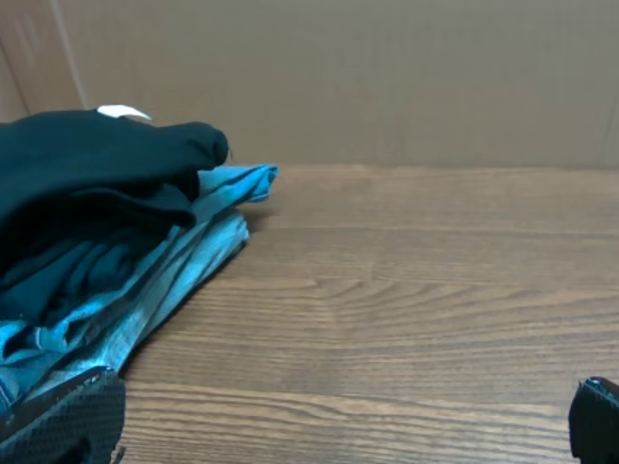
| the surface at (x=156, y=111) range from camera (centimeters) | 63.0 |
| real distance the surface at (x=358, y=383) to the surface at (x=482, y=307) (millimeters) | 122 |
